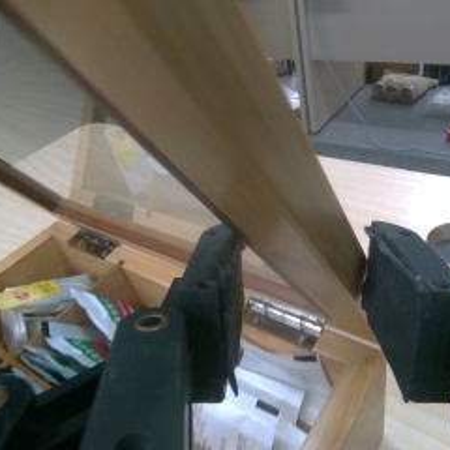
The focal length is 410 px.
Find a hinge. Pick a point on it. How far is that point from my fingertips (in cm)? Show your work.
Where the fingertips would meet: pixel (299, 248), depth ≈ 11.2 cm
Hinge: pixel (291, 323), depth ≈ 17.9 cm
Forward = object depth − fingertip depth = 17.9 − 11.2 = 6.7 cm
Right of the fingertips ≈ 0.2 cm
Down from the fingertips ≈ 3.7 cm
Straight-line distance = √(forward² + right² + down²) = √(6.7² + 0.2² + 3.7²) = 7.7 cm
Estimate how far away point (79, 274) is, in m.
0.257
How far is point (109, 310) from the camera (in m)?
0.202
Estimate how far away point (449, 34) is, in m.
1.279
